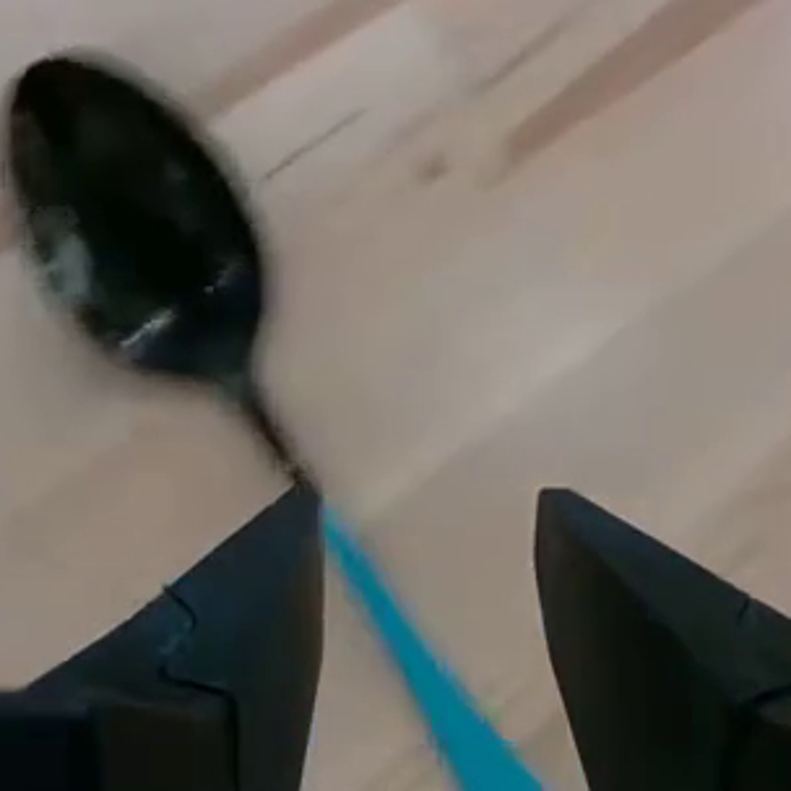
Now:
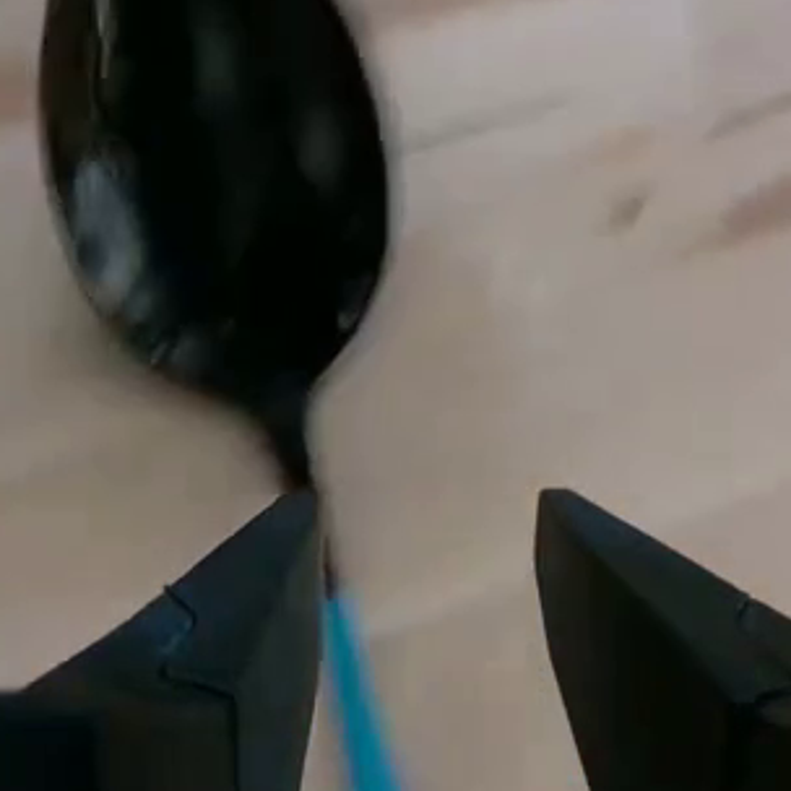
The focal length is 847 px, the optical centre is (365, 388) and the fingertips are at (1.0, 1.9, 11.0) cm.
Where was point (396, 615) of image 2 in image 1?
[375, 501]
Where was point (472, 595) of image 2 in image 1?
[431, 470]
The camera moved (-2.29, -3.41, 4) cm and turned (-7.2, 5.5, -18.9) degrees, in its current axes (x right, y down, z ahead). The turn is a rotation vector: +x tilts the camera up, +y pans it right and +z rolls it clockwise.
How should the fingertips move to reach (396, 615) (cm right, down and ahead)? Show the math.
Same point in image 1: (375, 501)
Lens distortion: small
Without the rotation = (375, 501) rotated by (7.2, -5.5, 18.9) degrees = (275, 380)
Shift in y = 380 - 615 = -235 px
Pixels from centre = 380 - 388 = -8 px
Depth = (focal length * move down - pixels from centre * move ahead) / shift = (847 * (-3.41) - (-8) * 4) / (-235) = (-2888.27 - (-32)) / (-235) = -2856.27 / (-235) = 12.2 cm
Right of the camera = (x - centre x) * depth / focal length = (396 - 365) * 12.2 / 847 = 0.4 cm
Down from the camera = (y - centre y) * depth / focal length = (615 - 388) * 12.2 / 847 = 3.3 cm
Offset = (right, down, depth) - fingertips = (0.4, 3.3, 12.2) - (1.0, 1.9, 11.0) = (-0.6, 1.4, 1.2) cm
Between the fingers? maybe
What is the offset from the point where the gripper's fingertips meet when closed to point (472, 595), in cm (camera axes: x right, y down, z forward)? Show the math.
Same point in image 1: (431, 470)
Lens distortion: small
Without the rotation = (431, 470) rotated by (7.2, -5.5, 18.9) degrees = (338, 369)
Shift in y = 369 - 595 = -226 px
Pixels from centre = 369 - 388 = -19 px
Depth = (focal length * move down - pixels from centre * move ahead) / shift = (847 * (-3.41) - (-19) * 4) / (-226) = (-2888.27 - (-76)) / (-226) = -2812.27 / (-226) = 12.4 cm
Right of the camera = (x - centre x) * depth / focal length = (472 - 365) * 12.4 / 847 = 1.6 cm
Down from the camera = (y - centre y) * depth / focal length = (595 - 388) * 12.4 / 847 = 3.0 cm
Offset = (right, down, depth) - fingertips = (1.6, 3.0, 12.4) - (1.0, 1.9, 11.0) = (0.6, 1.1, 1.4) cm
Between the fingers? maybe
